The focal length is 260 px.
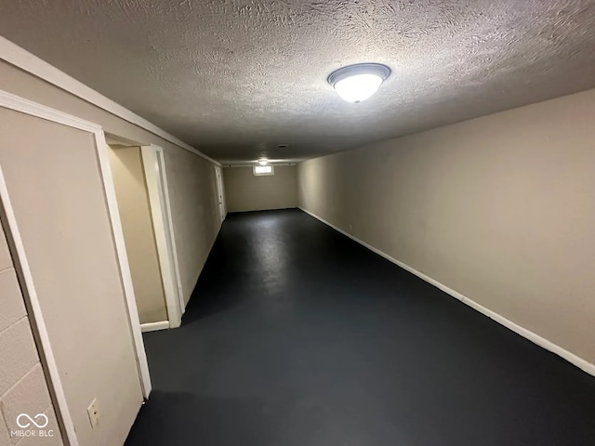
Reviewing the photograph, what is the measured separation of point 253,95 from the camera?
161 centimetres

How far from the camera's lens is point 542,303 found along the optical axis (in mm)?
2203

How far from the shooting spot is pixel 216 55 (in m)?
1.07

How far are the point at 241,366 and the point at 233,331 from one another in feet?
1.74

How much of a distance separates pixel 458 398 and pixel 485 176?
79.7 inches

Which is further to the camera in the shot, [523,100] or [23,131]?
[523,100]

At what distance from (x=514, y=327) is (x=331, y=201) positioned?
5101 mm

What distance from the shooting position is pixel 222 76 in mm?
1299

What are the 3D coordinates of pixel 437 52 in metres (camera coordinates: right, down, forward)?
(0.60, -0.74, 1.13)

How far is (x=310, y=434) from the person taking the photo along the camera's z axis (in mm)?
1545

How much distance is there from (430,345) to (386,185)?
275 centimetres

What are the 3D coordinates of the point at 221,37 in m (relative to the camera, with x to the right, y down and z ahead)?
(-0.27, -0.66, 0.94)

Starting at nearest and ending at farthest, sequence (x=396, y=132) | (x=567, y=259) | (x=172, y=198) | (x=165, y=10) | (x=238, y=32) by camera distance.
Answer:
1. (x=165, y=10)
2. (x=238, y=32)
3. (x=567, y=259)
4. (x=172, y=198)
5. (x=396, y=132)

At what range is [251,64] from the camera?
1.17m

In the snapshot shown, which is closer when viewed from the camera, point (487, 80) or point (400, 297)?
point (487, 80)

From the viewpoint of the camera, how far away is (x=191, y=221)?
12.6 feet

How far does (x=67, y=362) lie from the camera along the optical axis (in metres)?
1.12

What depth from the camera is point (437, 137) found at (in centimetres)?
320

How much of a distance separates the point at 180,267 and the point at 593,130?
3760 mm

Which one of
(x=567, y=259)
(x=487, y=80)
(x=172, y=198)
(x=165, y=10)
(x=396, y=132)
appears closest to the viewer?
(x=165, y=10)

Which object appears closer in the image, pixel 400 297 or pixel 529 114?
pixel 529 114

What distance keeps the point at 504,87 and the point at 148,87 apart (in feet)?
7.04

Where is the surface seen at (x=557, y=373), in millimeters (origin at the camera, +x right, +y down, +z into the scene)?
(1896, 1096, 1907)
